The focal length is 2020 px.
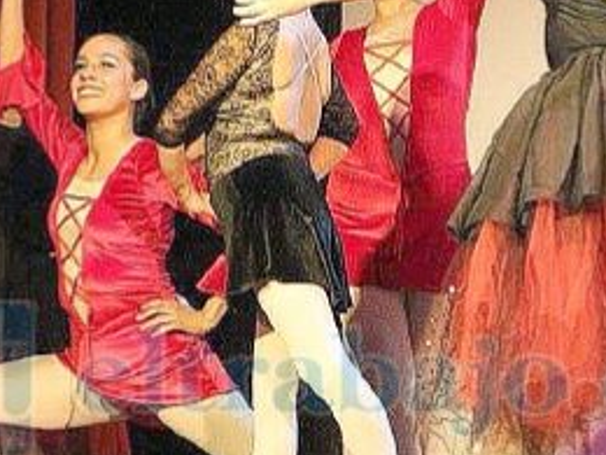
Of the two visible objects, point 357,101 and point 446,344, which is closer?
point 446,344

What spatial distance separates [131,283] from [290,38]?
30.2 inches

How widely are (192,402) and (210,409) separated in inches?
1.6

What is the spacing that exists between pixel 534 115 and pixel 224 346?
8.88 ft

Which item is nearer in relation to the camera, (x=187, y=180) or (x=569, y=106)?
(x=569, y=106)

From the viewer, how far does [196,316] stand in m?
4.11

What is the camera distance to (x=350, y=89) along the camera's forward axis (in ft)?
14.7

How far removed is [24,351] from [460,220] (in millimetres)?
2118

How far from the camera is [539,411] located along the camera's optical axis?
2.87 m

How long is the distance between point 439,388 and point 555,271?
28 cm

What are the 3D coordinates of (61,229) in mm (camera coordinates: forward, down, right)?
(4240, 5, -506)

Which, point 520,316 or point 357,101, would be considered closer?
point 520,316

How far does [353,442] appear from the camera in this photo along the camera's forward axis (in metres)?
3.61

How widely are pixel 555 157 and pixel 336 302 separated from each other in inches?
32.9

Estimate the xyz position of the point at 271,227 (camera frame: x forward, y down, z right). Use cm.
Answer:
(361, 0, -6)

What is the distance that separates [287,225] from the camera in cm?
361

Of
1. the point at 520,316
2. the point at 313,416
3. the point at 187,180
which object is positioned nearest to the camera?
the point at 520,316

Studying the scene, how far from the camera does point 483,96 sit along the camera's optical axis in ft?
18.5

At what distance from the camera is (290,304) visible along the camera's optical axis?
11.8 ft

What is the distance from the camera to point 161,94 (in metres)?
5.72

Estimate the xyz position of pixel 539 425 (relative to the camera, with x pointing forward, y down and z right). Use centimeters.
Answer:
(287, 28, 34)

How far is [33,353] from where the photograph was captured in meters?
4.91

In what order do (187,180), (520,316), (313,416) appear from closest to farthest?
(520,316) → (187,180) → (313,416)
